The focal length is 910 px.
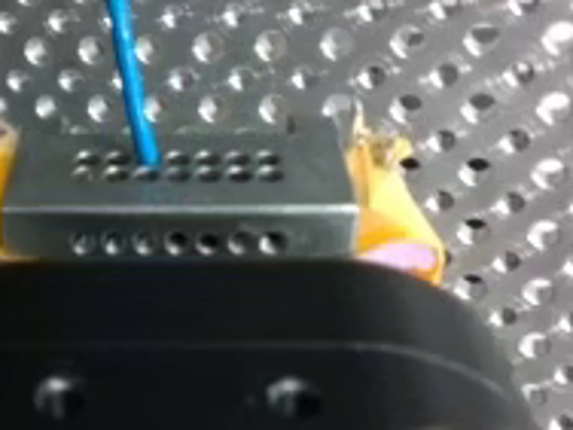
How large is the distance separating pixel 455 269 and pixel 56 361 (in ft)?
0.778

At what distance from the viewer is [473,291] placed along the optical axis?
307 millimetres

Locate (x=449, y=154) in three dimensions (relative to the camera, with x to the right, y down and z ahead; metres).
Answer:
(0.048, -0.018, 0.287)

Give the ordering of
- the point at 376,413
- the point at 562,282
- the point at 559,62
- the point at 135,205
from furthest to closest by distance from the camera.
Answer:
1. the point at 562,282
2. the point at 559,62
3. the point at 135,205
4. the point at 376,413

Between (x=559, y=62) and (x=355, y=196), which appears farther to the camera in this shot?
(x=559, y=62)

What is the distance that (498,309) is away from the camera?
30.7 centimetres

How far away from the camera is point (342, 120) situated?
28.9 cm

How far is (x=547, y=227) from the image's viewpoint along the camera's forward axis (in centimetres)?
29.1

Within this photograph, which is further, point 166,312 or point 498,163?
point 498,163

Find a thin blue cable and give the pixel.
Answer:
(120, 4)

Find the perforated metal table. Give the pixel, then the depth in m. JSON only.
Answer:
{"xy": [571, 50], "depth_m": 0.266}

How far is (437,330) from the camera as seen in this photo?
0.088 m

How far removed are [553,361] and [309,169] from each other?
0.674ft

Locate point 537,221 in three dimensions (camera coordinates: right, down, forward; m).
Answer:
(0.075, 0.002, 0.291)

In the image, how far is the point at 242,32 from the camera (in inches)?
11.13

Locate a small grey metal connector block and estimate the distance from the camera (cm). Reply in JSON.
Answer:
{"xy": [175, 221], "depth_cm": 12.0}

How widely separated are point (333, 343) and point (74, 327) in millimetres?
24

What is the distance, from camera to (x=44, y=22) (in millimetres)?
295

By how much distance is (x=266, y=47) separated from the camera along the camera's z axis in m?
0.285

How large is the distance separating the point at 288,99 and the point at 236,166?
163 millimetres
